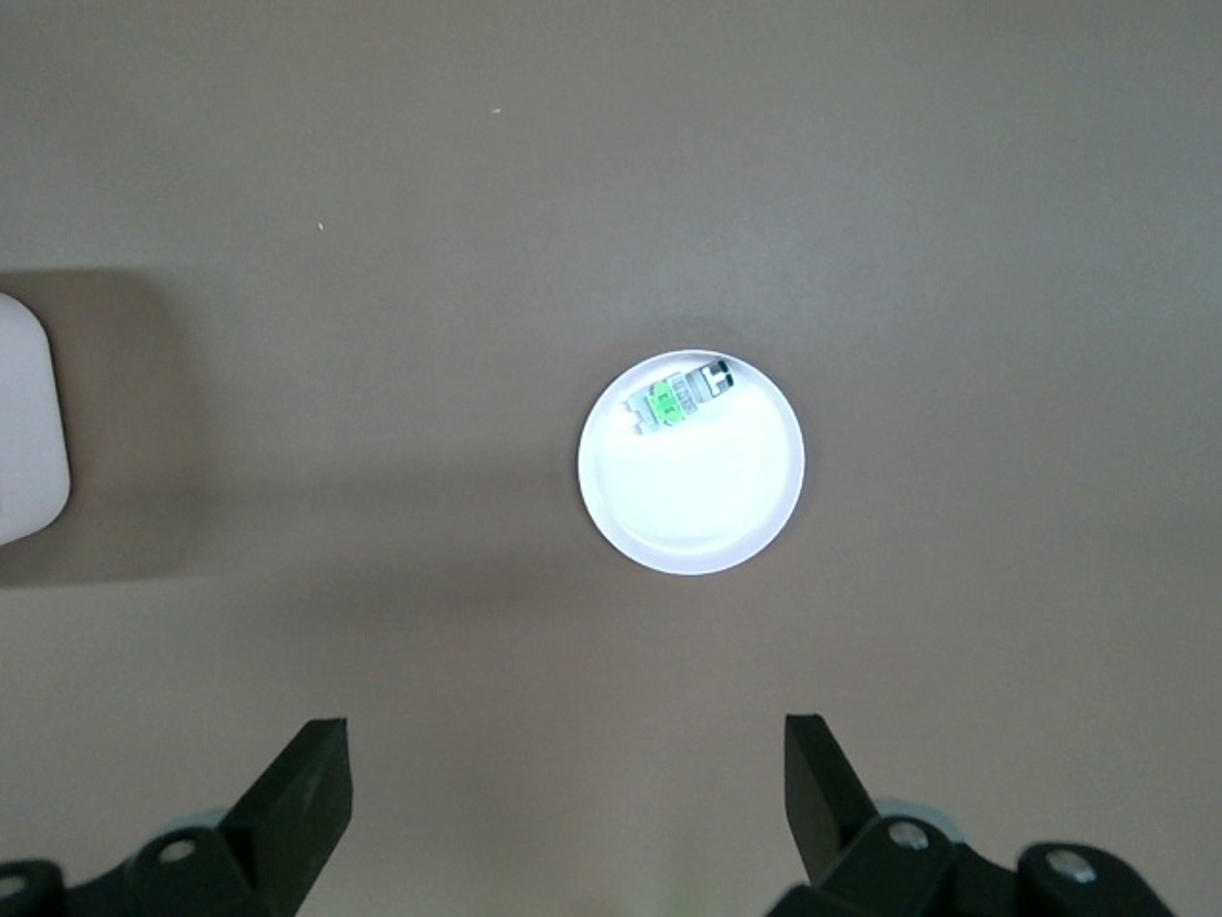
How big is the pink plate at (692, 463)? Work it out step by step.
Actual size ≈ 18.6 cm
Edge pixels: (611, 383), (771, 542)
Size in pixels = √((771 − 611)² + (542 − 383)²) = 226 px
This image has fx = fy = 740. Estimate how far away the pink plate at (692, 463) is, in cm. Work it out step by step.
Distance from the camera = focal length × actual size / size in pixels = 740 × 18.6 / 226 = 60.9 cm
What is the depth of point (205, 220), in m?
0.588
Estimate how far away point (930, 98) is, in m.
0.583
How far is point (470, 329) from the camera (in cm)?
60.3
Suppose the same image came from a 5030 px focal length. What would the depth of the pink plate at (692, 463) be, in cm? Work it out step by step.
Distance from the camera = focal length × actual size / size in pixels = 5030 × 18.6 / 226 = 414.0 cm
